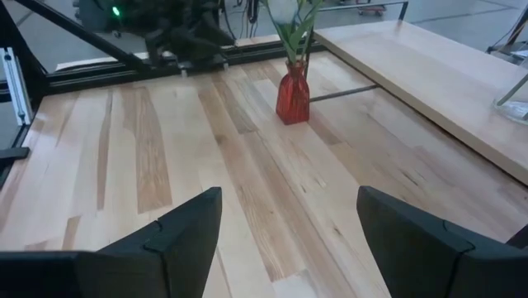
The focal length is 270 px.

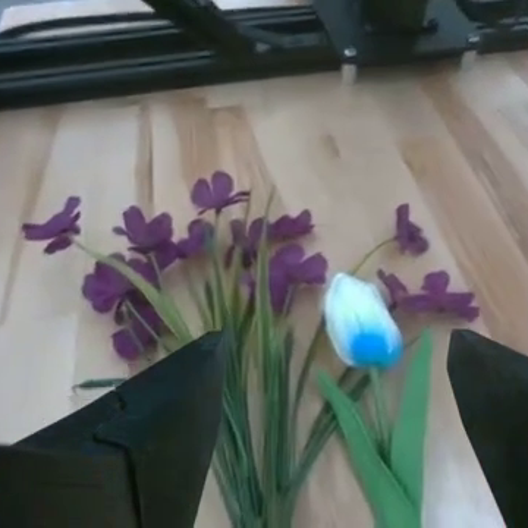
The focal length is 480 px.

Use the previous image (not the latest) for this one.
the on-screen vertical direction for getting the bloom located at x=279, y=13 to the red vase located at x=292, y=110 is down
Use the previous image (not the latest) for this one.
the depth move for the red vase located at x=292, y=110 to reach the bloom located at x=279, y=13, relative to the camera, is closer
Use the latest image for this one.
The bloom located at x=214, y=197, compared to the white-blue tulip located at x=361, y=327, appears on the left side in the image.
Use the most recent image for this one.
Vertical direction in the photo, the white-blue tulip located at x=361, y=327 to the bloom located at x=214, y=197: up.
